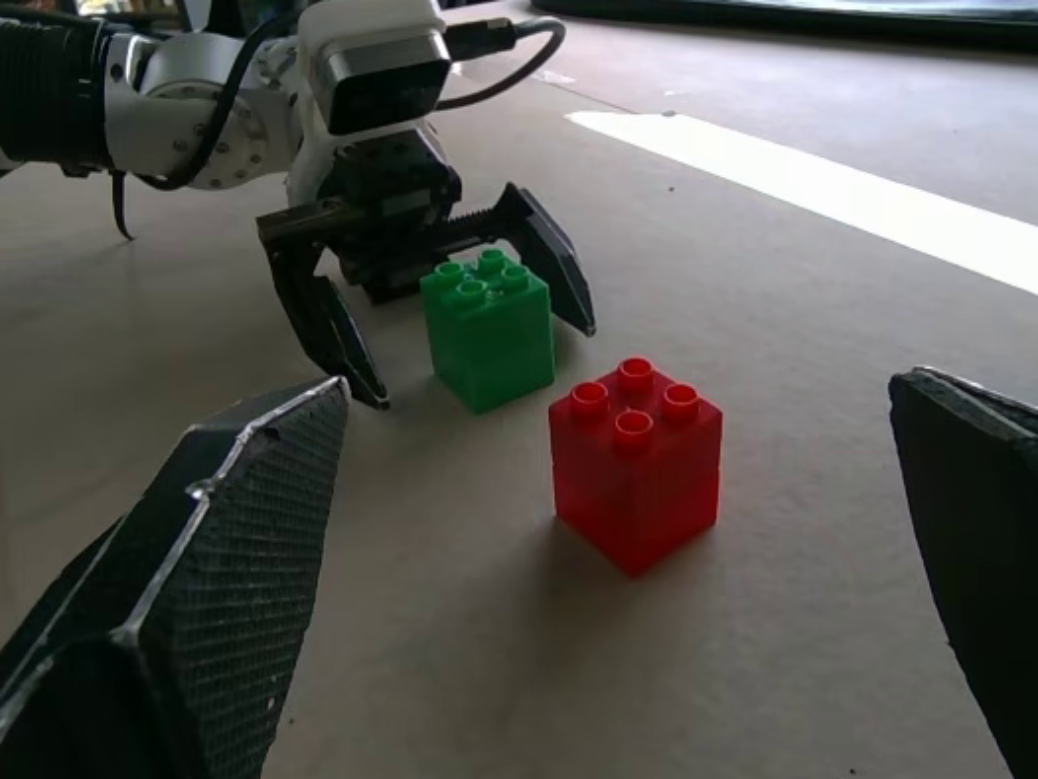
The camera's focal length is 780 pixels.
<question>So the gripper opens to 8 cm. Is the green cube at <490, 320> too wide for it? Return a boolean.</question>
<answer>False</answer>
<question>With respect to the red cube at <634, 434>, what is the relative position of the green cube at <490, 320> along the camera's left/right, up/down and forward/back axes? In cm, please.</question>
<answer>Left 3.8 cm, up 2.5 cm, forward 6.8 cm.</answer>
